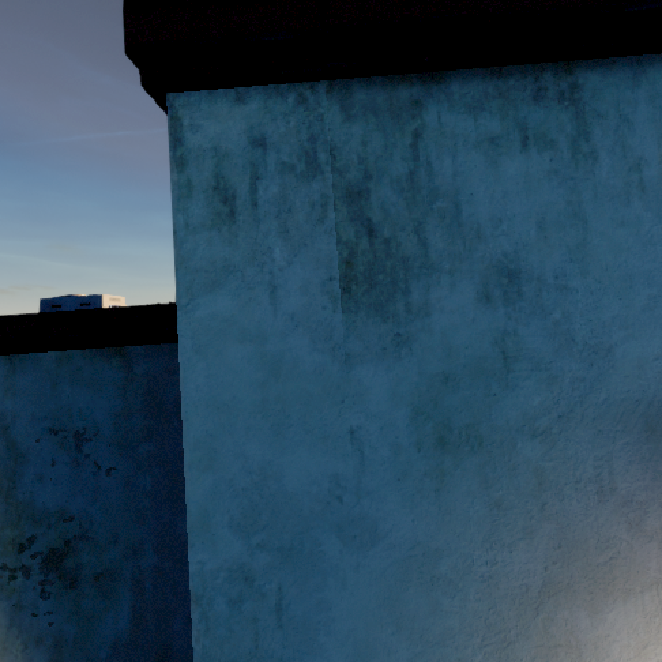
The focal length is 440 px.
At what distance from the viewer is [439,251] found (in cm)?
130

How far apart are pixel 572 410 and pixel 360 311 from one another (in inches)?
27.2

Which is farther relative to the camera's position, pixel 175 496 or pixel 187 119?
pixel 175 496

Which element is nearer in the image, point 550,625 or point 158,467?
point 550,625

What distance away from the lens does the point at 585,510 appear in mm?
1294

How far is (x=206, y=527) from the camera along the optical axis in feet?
4.42

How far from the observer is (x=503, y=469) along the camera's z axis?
130 cm

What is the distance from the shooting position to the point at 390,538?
1321 millimetres

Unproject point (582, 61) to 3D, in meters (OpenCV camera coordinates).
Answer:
(0.78, -0.84, 1.27)

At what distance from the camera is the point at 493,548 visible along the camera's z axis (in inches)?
51.5

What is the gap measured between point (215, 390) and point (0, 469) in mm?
2615

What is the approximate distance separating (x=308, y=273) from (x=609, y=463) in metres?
1.05

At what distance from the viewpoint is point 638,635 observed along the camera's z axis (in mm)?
1293

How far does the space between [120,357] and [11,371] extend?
744mm

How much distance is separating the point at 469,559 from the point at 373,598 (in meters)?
0.30

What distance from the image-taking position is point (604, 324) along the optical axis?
1281 millimetres

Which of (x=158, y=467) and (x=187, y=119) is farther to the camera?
(x=158, y=467)

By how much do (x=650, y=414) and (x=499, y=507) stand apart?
1.71 feet

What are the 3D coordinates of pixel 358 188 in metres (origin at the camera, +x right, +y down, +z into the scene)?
(0.09, -0.44, 1.31)

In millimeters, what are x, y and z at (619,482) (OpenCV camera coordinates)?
(841, 438, 1288)

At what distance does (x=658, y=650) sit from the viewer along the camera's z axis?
129 cm
